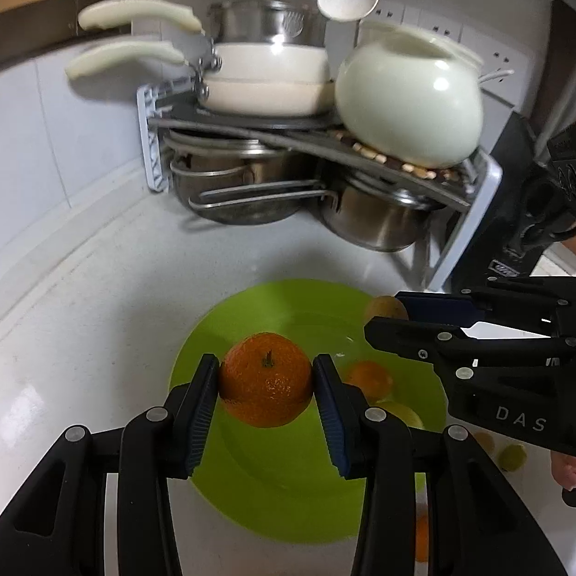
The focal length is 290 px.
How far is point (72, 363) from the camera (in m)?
0.209
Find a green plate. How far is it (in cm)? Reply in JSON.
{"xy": [250, 493], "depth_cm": 14.9}
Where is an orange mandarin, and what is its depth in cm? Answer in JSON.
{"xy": [266, 385], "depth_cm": 10.2}
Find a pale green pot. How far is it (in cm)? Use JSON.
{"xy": [408, 109], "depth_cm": 17.4}
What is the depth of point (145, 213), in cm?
36.0
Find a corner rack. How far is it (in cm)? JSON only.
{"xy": [306, 137], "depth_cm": 24.8}
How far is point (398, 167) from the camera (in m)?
0.219
